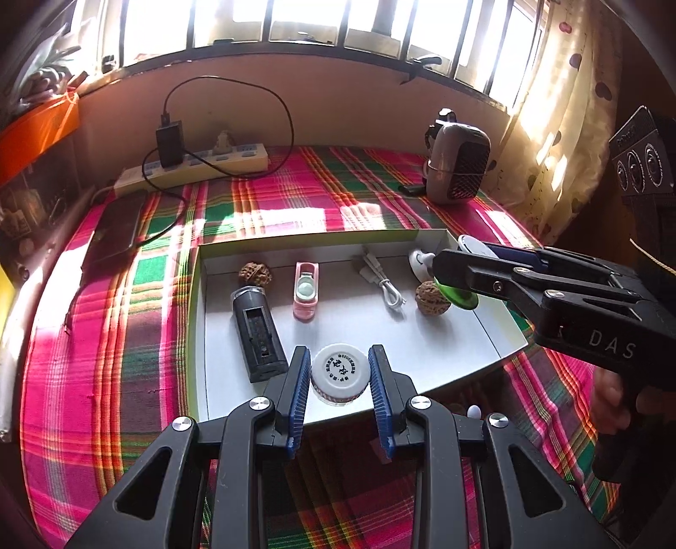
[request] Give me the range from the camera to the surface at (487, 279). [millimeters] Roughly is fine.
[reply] 104
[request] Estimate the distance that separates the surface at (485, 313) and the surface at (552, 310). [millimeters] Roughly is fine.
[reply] 166
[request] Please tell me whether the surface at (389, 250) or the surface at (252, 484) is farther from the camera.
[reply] surface at (389, 250)
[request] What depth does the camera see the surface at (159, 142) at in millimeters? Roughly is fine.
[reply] 272
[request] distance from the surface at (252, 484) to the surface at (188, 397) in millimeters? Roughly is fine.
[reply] 85
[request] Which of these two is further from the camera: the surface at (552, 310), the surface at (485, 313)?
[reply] surface at (485, 313)
